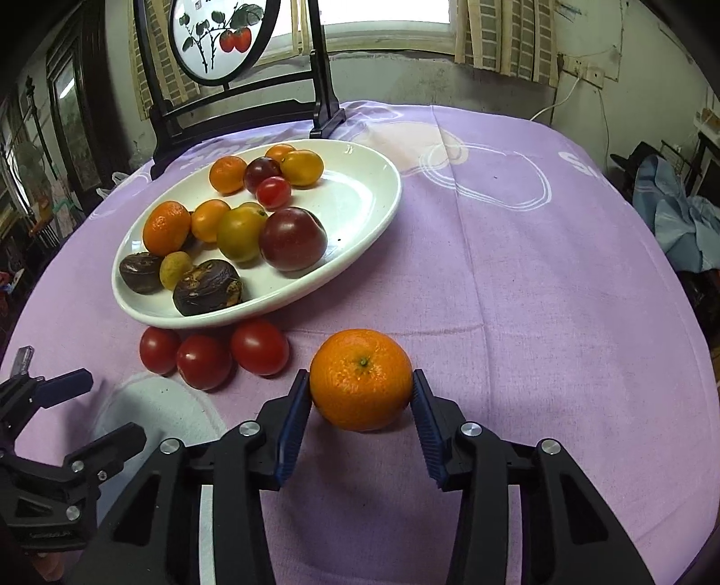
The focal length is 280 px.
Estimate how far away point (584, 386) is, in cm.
11.4
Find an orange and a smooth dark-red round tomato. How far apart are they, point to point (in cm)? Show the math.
Orange: at (361, 372), depth ≈ 10.1 cm
Smooth dark-red round tomato: at (258, 346), depth ≈ 12.7 cm
Offset in the image plane ≈ 5.0 cm
Depth offset = 12.7 - 10.1 = 2.6 cm
Straight-line distance = sqrt(offset in the image plane^2 + depth offset^2) = sqrt(5.0^2 + 2.6^2) = 5.6 cm
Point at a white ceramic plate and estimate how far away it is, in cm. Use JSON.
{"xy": [353, 200], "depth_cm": 22.0}
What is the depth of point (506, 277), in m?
0.17
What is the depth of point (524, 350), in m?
0.14
